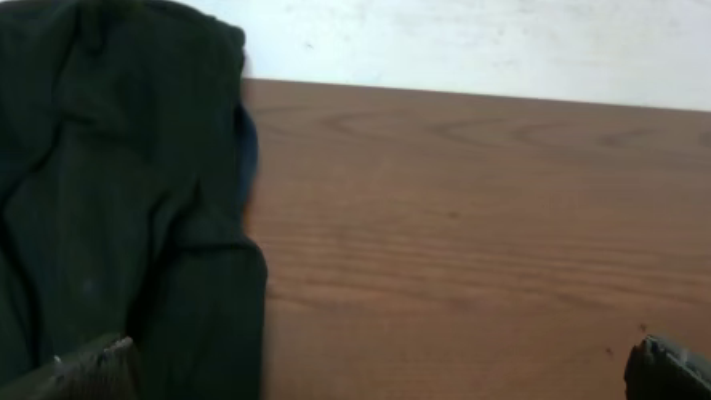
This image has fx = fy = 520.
lens-to-shorts seen at x=32, y=212 distance - 29 cm
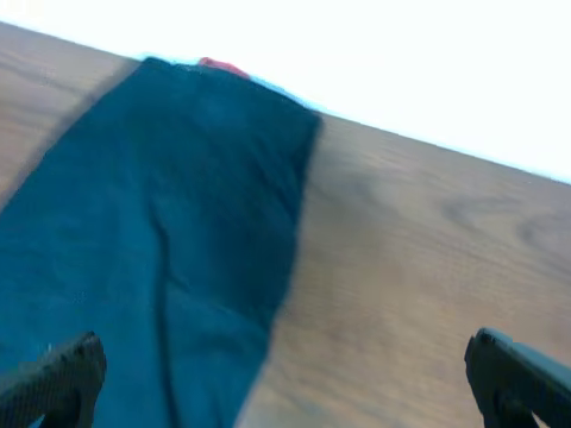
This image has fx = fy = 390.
lens-to-navy cloth seen at x=142, y=238 distance - 32 cm
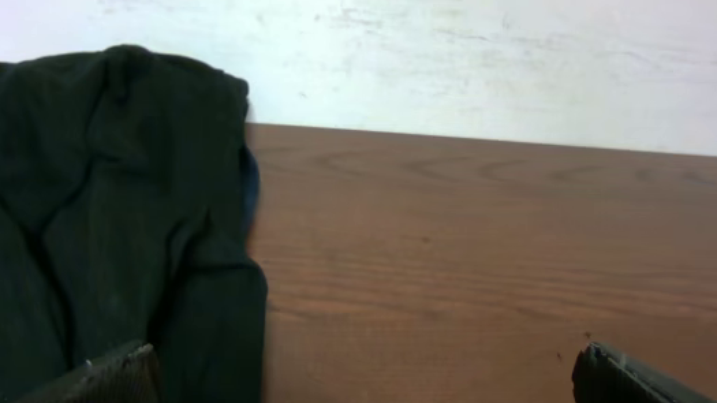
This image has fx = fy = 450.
lens-to-point x=481, y=362 distance - 30 cm
